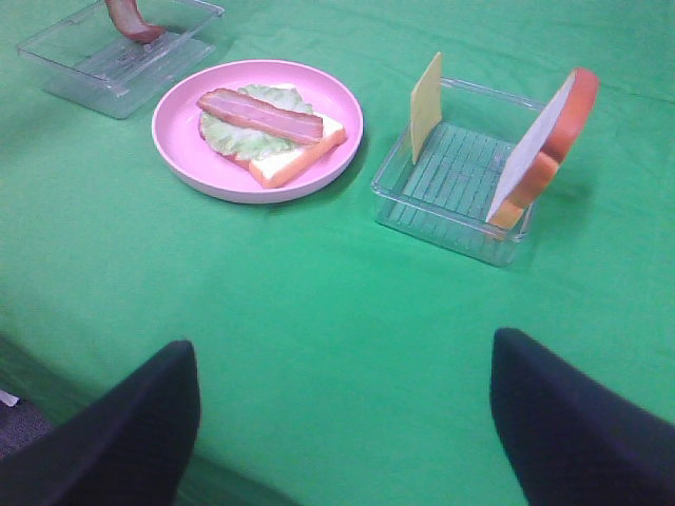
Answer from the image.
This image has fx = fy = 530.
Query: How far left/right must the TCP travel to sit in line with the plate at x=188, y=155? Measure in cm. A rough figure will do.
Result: 14 cm left.
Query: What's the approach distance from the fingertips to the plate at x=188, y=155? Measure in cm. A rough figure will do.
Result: 41 cm.
